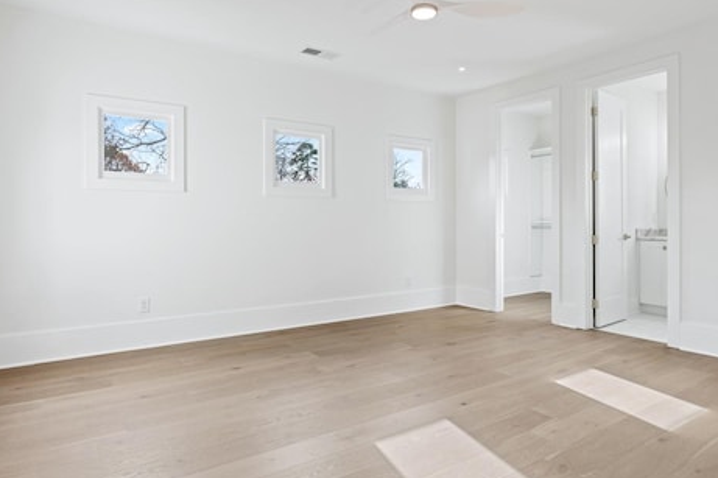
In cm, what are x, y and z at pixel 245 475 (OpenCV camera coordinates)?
(-53, 108, 206)

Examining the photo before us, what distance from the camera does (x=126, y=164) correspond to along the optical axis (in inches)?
155

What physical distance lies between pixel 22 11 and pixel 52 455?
11.1 ft

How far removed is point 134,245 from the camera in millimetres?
3964

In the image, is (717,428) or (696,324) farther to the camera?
(696,324)

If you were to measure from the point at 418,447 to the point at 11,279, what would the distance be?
335cm

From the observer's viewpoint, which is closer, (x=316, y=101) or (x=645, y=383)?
(x=645, y=383)

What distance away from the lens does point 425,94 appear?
6.04 meters

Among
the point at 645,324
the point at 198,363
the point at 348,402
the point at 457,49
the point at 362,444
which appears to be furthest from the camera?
the point at 645,324

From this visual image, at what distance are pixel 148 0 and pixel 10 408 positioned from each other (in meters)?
3.01

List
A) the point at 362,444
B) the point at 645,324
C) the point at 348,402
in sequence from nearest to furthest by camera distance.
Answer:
1. the point at 362,444
2. the point at 348,402
3. the point at 645,324

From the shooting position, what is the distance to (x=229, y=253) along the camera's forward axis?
4511 mm

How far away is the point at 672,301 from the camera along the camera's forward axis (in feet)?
14.1

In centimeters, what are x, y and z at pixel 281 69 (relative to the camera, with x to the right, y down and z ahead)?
(-86, -186, 478)

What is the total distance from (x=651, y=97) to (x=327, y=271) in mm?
4707

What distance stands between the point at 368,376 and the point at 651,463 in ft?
5.81

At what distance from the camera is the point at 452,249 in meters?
6.39

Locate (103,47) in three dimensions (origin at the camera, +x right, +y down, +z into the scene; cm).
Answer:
(-225, -169, 374)

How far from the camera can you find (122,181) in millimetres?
3881

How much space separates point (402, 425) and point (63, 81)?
3.76 meters

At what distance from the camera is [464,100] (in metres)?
6.22

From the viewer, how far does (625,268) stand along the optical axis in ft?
17.9

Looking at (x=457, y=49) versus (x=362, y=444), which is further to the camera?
(x=457, y=49)
